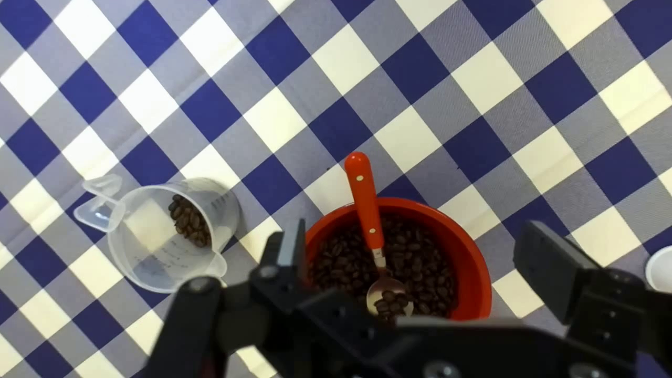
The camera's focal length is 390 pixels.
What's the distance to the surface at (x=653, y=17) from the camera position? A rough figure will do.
298 mm
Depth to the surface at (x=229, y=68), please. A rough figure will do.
336 mm
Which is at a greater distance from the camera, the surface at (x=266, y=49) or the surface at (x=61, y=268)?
The surface at (x=61, y=268)
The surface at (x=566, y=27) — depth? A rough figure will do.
305 mm
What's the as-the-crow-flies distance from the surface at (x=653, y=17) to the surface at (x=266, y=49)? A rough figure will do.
306 mm
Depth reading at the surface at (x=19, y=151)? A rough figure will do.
372 mm
